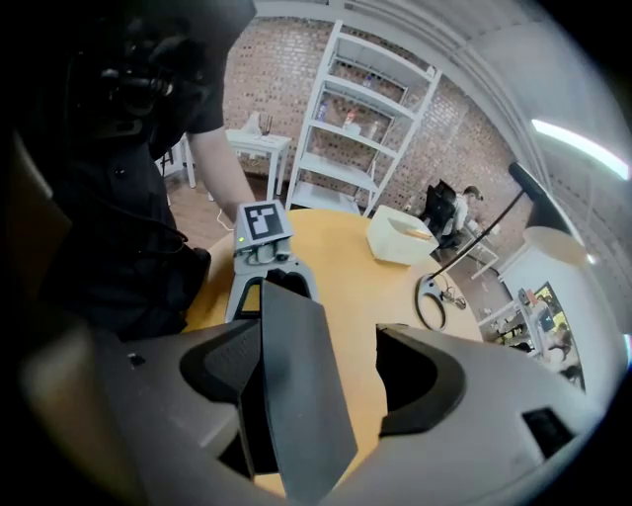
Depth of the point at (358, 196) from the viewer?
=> 2.23 meters
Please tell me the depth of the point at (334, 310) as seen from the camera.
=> 0.31 meters
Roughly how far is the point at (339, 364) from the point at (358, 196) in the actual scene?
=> 2.34 meters
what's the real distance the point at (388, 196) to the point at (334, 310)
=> 2.52 meters
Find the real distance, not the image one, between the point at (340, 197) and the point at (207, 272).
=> 2.19 meters
